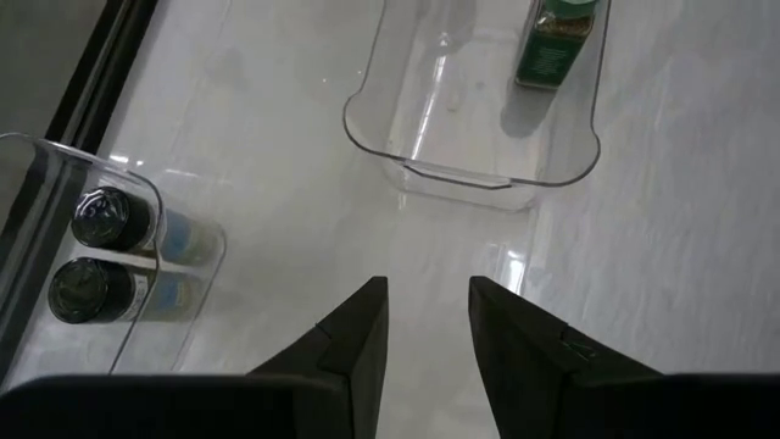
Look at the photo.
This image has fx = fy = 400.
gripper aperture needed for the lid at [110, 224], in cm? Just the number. 5.0
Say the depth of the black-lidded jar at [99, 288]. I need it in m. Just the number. 0.259
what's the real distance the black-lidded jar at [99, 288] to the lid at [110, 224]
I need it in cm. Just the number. 4.3
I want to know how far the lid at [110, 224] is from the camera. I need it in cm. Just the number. 26.8
